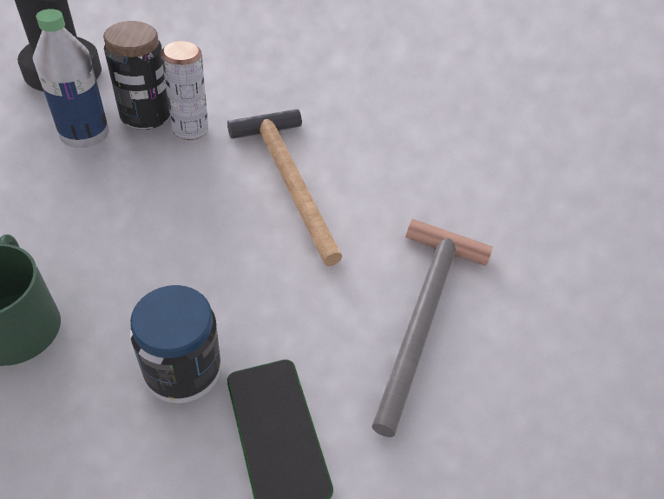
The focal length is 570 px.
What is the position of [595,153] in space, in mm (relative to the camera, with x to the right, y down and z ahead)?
(425, -155, 922)

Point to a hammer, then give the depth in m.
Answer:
[290,174], 0.789 m

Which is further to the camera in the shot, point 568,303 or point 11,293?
point 568,303

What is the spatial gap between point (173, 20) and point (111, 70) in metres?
0.325

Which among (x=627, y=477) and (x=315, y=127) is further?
(x=315, y=127)

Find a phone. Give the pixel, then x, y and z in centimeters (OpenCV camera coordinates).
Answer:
(279,437), at (-5.3, 18.7, 57.0)

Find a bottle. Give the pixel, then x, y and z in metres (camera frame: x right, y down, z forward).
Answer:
(69, 83), at (-0.340, -0.214, 0.739)

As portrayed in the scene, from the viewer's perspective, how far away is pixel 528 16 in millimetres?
1194

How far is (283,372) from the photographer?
0.615 m

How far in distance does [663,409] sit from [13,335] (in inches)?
27.43

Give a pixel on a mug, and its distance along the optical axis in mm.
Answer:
[23,318], 563 mm

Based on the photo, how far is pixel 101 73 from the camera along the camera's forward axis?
93.4 cm

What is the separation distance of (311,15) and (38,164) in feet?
1.953

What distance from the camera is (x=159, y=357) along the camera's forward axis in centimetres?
52.2

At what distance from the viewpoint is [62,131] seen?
2.627ft

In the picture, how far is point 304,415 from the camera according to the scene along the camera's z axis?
0.587 meters

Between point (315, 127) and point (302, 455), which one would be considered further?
point (315, 127)

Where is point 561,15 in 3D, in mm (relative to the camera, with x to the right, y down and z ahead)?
(486, -496, 1213)

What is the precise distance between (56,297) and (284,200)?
0.309 metres

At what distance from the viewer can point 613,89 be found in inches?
41.20

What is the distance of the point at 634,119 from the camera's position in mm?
993
